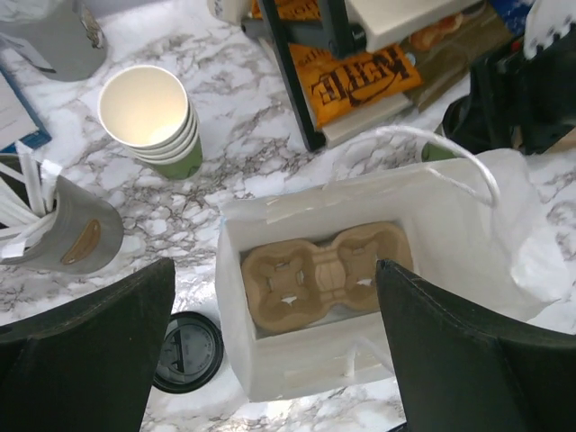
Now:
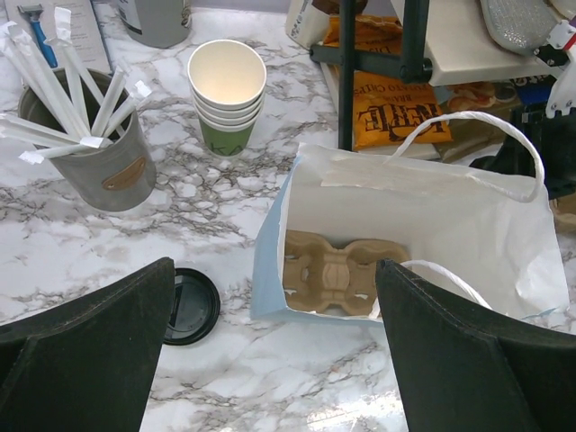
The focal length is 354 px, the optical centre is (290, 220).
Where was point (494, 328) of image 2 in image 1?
on the gripper
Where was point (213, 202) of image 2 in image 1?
[188, 231]
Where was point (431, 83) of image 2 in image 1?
[369, 50]
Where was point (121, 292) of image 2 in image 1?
on the gripper
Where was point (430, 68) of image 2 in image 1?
[362, 34]
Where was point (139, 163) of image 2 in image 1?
[92, 227]
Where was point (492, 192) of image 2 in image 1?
[462, 173]
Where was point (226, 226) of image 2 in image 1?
[207, 251]
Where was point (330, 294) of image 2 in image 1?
[330, 295]
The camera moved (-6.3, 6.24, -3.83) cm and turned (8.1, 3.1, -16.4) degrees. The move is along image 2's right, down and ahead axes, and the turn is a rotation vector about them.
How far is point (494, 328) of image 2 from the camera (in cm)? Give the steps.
In image 1: it moves with the camera, so can't triangulate
Depth by eye ~ 7.4 cm
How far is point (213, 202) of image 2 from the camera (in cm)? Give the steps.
In image 1: (188, 231)
Lens distortion: small
Corrected for the turn = (188, 231) rotated by (-8.1, -3.1, 16.4) degrees = (160, 249)
Parallax in x = 160 - 213 = -53 px
Pixels from centre = 160 - 290 = -130 px
Depth = (focal length * move right - pixels from centre * move ahead) / parallax = (354 * (-6.3) - (-130) * (-3.83)) / (-53) = (-2230.2 - 497.9) / (-53) = -2728.1 / (-53) = 51.5 cm
